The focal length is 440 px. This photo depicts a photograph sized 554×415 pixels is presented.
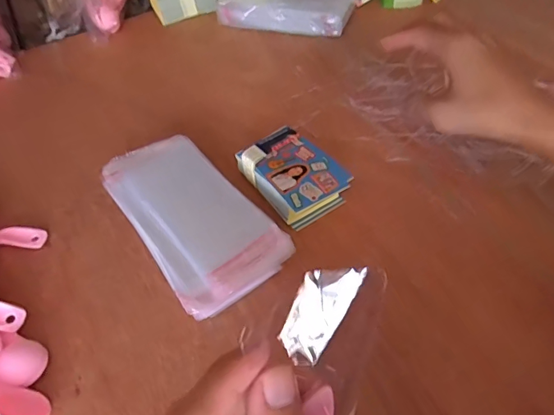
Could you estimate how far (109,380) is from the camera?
0.340m

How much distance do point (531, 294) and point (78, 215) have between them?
1.400ft

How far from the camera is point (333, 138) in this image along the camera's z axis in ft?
1.594

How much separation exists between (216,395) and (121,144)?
0.436 m

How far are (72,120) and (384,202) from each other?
40.0 centimetres

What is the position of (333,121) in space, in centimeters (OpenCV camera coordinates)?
(6.5, -9.8, 49.9)

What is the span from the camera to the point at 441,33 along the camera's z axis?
1.157 ft

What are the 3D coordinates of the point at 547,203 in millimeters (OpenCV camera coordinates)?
(252, -4, 395)

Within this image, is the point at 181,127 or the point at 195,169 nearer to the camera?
the point at 195,169

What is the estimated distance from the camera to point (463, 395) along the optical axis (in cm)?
30.0

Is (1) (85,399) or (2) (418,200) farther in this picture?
(2) (418,200)

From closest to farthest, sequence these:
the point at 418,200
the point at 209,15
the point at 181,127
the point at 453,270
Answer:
the point at 453,270
the point at 418,200
the point at 181,127
the point at 209,15

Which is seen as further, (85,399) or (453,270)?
(453,270)

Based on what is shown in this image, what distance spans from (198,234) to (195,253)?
20 millimetres

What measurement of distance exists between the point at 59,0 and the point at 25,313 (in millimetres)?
546

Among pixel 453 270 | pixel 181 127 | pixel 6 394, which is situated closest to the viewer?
pixel 6 394

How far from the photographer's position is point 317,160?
41.9 centimetres

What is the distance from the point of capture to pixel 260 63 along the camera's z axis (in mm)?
588

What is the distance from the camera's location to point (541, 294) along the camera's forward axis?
13.49 inches

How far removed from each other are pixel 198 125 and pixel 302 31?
0.226 m

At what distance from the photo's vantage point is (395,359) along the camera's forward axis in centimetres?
32.3

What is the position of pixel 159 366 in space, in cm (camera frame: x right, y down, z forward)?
(-9.2, 12.4, 34.6)

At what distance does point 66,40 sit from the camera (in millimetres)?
705
